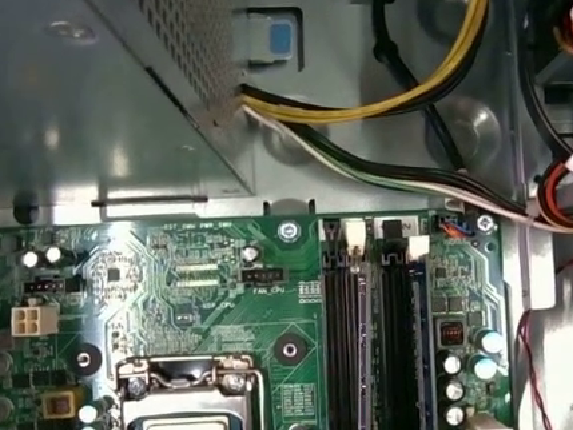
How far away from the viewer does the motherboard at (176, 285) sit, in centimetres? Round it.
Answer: Roughly 20 centimetres.
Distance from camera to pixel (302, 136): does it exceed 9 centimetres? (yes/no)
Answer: Yes.
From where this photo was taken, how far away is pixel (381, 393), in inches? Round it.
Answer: Close to 7 inches.
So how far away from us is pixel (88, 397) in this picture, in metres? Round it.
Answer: About 0.19 metres.
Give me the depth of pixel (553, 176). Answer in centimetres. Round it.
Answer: The depth is 17 centimetres.
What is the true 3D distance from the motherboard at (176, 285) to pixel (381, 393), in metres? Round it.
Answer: approx 0.08 metres
